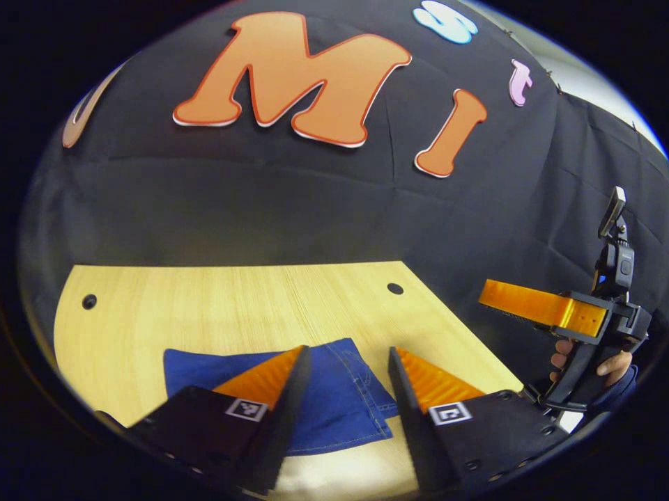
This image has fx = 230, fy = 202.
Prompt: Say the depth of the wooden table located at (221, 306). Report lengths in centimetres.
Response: Its depth is about 46.5 cm.

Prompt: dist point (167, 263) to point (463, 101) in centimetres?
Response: Best guess: 90.6 cm.

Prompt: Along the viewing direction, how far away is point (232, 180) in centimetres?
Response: I'd say 39.0 cm.

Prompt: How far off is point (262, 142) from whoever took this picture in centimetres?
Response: The depth is 35.1 cm.

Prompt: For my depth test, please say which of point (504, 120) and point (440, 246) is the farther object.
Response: Farther: point (440, 246)

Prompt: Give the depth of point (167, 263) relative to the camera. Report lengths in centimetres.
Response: 48.4 cm, roughly.

